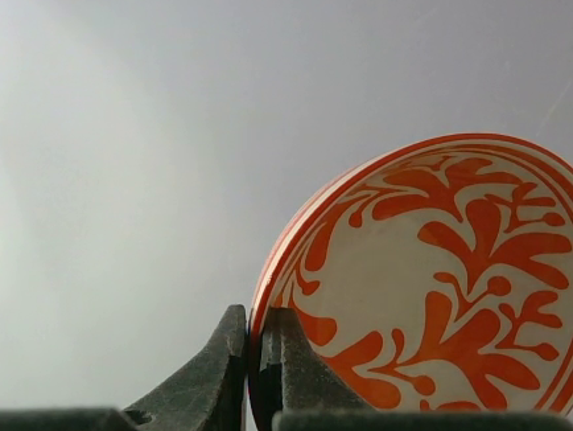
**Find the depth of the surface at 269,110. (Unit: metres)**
Approximately 0.513 metres.

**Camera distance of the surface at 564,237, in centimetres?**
Approximately 16.7 centimetres.

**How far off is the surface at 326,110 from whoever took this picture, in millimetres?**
Approximately 489 millimetres.

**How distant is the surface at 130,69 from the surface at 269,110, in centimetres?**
Approximately 17.8 centimetres.

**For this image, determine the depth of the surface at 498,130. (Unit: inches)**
Approximately 16.9 inches.

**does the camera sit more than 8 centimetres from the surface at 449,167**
Yes.

